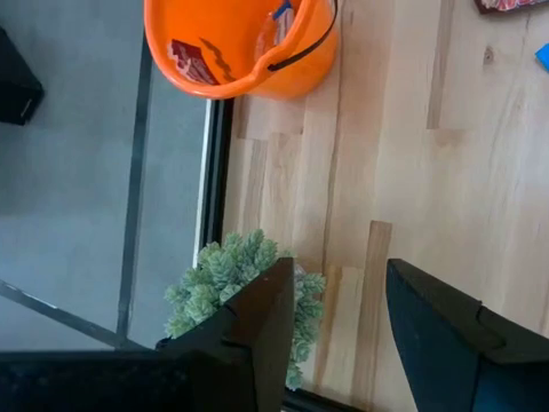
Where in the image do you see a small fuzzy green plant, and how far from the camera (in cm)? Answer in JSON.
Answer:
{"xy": [220, 270], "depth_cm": 31.3}

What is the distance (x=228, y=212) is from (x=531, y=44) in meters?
0.35

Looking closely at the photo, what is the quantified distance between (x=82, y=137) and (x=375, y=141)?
1.89 meters

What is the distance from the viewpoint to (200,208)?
1.552 ft

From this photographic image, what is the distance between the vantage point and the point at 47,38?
2045 millimetres

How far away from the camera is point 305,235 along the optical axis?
0.41 m

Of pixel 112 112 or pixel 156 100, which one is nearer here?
pixel 156 100

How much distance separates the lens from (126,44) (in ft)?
5.79

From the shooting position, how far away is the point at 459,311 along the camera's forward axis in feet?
0.23

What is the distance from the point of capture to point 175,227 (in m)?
1.63

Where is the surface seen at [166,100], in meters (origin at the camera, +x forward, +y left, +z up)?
(1.648, 0.462, 0.457)

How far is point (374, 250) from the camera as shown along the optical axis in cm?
37.5

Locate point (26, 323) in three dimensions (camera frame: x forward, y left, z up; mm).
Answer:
(2185, 1382, -658)

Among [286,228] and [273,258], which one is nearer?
[273,258]

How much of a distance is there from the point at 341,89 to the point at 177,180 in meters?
1.32

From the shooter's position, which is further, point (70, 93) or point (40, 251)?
point (40, 251)

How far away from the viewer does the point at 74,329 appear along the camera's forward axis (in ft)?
6.50

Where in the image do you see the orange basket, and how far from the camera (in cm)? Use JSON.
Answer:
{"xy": [241, 47], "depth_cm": 42.0}

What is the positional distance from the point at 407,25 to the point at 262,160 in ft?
0.69
